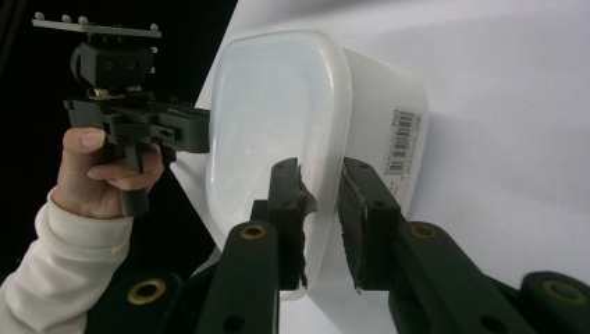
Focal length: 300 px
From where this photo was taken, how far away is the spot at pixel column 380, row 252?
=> About 77 mm.
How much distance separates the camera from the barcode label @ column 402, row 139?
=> About 143 mm.
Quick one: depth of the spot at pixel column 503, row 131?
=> About 130 mm.
